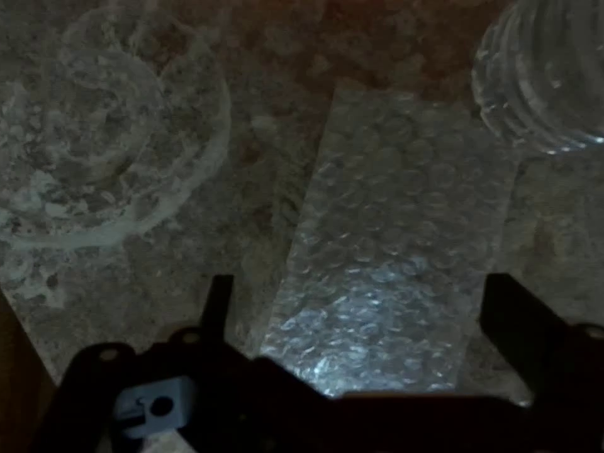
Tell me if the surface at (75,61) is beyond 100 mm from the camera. yes
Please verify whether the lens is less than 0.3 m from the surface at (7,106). yes
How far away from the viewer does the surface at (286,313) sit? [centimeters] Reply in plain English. The camera sees the surface at (286,313) at a depth of 19.2 cm.
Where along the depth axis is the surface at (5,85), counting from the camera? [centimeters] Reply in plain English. The surface at (5,85) is at a depth of 18.3 cm.
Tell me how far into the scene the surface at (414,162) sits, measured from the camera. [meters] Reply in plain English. Looking through the camera, the surface at (414,162) is about 0.190 m away.
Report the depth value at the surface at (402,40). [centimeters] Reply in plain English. The range from the camera to the surface at (402,40) is 19.1 cm.
